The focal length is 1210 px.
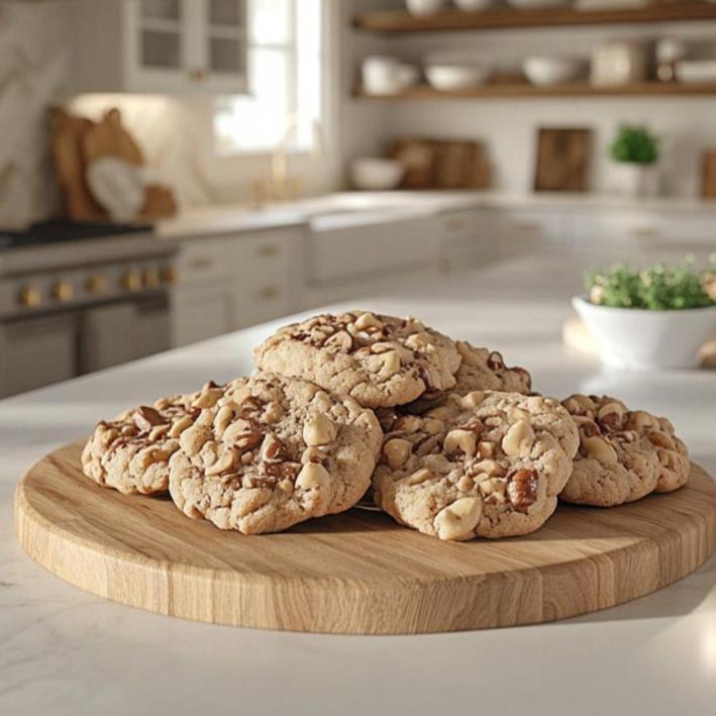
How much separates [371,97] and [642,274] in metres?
4.54

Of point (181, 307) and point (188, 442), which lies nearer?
point (188, 442)

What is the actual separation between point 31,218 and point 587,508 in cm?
378

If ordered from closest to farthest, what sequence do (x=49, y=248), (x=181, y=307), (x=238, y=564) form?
(x=238, y=564)
(x=49, y=248)
(x=181, y=307)

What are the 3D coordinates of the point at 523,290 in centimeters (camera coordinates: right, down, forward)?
(36, -15, 260)

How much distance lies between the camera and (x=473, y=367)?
110 centimetres

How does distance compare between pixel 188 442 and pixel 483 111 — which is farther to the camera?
pixel 483 111

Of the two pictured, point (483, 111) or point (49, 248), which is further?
point (483, 111)

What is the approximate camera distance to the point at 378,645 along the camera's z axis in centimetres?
82

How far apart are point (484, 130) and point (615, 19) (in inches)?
38.8

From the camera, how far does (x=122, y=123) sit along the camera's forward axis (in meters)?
4.78

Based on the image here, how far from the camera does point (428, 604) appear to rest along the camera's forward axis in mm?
835

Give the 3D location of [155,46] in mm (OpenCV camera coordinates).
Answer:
(-749, -1148, 4453)

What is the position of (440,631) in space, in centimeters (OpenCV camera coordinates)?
(6, 19, 84)

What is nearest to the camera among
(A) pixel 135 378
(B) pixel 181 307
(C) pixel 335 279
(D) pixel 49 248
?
(A) pixel 135 378

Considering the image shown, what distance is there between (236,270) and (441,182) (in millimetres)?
2390

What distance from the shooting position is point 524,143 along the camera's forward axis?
6.38m

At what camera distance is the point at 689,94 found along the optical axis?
225 inches

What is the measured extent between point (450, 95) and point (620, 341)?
4.56 m

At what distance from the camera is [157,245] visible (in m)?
3.92

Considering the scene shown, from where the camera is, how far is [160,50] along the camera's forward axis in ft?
14.7

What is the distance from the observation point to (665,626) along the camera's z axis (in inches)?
33.6

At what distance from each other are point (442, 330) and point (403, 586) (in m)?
1.29
